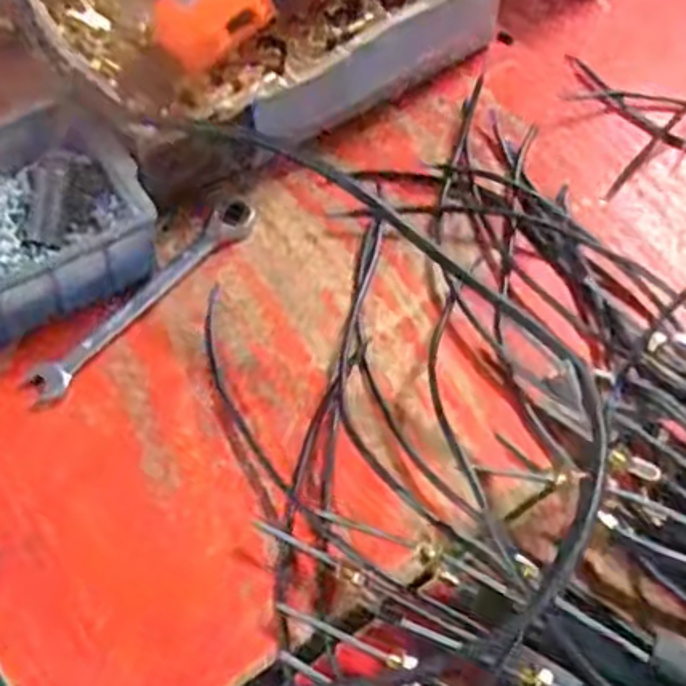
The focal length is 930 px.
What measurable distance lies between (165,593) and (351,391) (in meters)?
0.130

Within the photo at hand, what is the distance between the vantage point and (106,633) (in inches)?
15.87

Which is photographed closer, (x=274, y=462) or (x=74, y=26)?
(x=274, y=462)

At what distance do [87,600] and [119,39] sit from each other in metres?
0.330

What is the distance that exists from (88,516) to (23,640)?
0.197 feet

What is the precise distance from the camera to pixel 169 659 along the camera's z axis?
39.7cm

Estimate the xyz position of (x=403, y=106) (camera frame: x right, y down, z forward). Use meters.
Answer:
(0.036, -0.141, 0.566)

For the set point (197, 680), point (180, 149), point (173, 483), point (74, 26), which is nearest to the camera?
point (197, 680)

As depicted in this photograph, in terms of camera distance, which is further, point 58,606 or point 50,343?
point 50,343

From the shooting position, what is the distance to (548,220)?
1.682ft

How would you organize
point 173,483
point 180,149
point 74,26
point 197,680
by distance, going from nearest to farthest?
point 197,680, point 173,483, point 180,149, point 74,26

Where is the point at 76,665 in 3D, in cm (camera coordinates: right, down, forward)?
(-11.5, 14.0, 39.6)

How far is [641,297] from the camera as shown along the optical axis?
1.575 feet

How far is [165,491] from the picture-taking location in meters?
0.434

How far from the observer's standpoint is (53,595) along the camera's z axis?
16.13 inches

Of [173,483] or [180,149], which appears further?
[180,149]

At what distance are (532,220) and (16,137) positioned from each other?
0.275m

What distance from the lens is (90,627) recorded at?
0.404m

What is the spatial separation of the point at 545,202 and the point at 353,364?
0.488 ft

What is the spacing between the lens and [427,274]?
1.646 feet

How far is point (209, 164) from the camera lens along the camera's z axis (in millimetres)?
495

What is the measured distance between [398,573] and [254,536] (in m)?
0.068

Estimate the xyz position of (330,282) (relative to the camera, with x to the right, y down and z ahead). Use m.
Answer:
(-0.006, -0.032, 0.499)
